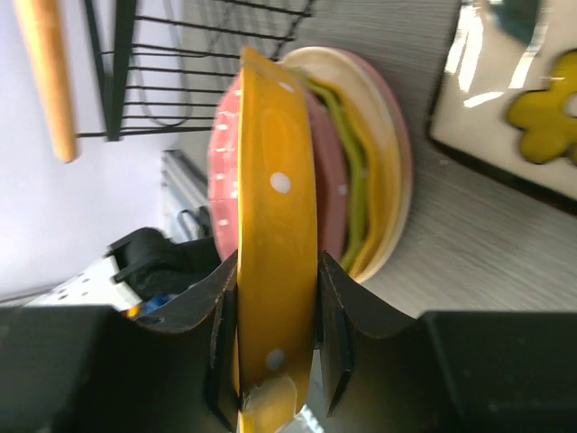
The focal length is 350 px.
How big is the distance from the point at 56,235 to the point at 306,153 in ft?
2.40

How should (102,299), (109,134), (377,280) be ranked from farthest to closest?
(102,299) → (109,134) → (377,280)

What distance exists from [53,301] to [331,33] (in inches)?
16.49

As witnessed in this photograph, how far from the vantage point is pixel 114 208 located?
71.8cm

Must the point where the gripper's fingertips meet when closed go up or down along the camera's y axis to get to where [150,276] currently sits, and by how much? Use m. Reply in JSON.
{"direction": "down", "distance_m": 0.055}

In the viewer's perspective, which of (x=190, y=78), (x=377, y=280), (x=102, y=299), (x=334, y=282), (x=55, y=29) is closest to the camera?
(x=334, y=282)

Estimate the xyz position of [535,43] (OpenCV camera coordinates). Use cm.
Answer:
(10.2, -7.1, 14.5)

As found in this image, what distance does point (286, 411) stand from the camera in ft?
0.37

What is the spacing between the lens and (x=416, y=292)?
0.26 m

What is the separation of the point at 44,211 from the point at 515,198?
2.403 ft

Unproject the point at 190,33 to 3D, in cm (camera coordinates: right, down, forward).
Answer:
(-14.8, -27.3, 52.5)

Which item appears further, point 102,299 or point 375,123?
point 102,299

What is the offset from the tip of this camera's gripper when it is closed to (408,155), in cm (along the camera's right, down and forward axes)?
(8.2, -5.8, 8.6)

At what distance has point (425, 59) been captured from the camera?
22.7 cm

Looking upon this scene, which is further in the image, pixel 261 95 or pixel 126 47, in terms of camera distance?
pixel 126 47

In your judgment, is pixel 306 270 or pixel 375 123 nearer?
pixel 306 270

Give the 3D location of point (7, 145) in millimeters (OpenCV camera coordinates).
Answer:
(-456, -114, 564)

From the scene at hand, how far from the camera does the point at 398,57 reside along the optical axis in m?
0.24

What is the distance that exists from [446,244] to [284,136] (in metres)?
0.17

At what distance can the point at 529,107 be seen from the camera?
150 mm

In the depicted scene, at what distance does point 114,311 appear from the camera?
0.04 m

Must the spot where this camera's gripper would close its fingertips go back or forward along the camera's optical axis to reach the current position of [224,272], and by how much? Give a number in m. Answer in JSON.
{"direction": "back", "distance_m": 0.036}

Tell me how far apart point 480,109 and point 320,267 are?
11.2cm

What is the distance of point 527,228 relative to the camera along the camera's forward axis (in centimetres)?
19.3

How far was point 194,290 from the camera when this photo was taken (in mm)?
97

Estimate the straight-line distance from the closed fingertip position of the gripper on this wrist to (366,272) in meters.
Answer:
0.14

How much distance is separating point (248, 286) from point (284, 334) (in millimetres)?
20
